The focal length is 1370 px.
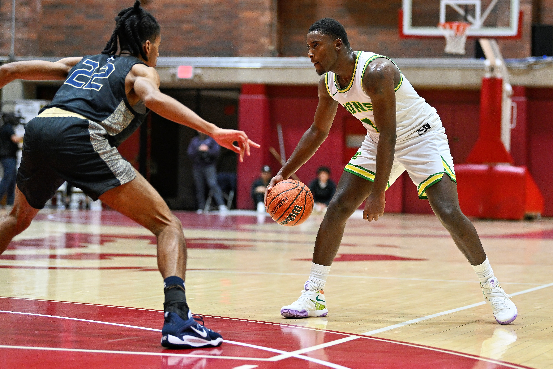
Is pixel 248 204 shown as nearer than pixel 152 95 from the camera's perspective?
No

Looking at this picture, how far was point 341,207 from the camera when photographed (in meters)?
8.34

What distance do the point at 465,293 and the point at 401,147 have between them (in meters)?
2.00

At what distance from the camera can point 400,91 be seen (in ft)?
26.8

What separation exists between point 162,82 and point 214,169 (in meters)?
3.24

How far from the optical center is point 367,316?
8039mm

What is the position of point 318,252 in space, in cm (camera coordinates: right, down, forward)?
(26, 41, 837)

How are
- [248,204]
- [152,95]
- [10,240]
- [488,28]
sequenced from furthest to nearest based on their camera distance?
[248,204]
[488,28]
[10,240]
[152,95]

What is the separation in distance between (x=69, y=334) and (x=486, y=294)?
104 inches

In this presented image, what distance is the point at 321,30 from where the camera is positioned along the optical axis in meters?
7.83

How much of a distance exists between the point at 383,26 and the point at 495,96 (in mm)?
6189

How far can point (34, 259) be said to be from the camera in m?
12.9

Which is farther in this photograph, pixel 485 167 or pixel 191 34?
pixel 191 34

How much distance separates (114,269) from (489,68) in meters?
17.2

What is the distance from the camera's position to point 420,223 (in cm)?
2620

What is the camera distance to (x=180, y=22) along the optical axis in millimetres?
34344

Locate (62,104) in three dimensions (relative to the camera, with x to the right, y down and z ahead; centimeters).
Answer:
(-107, -40, 686)

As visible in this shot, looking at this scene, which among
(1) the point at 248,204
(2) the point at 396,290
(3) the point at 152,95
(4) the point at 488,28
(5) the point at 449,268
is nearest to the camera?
(3) the point at 152,95

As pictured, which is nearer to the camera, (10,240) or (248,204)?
(10,240)

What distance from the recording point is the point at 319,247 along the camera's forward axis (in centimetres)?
838

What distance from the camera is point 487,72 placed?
1097 inches

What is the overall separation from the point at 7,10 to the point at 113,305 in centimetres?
2662

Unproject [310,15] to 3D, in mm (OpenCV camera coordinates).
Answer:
(826, -4172, 33687)
